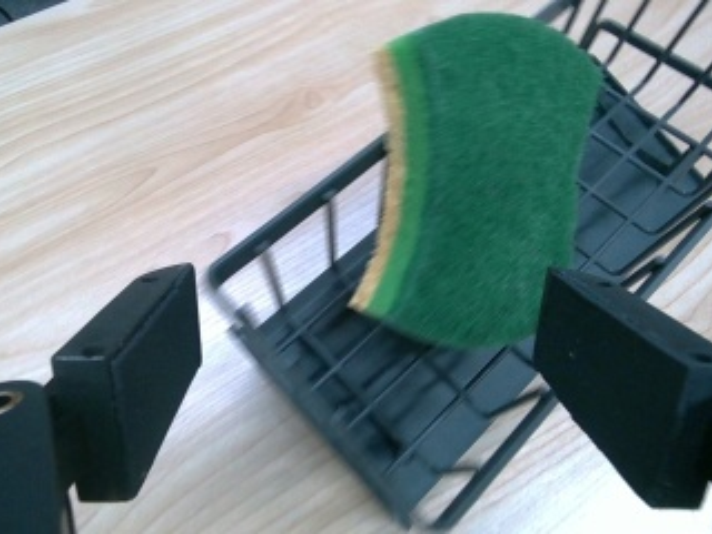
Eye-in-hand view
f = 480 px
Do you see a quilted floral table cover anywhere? No.
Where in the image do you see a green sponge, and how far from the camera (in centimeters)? (481, 181), 14.6 centimeters
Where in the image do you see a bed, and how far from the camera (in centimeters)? Not in this picture.
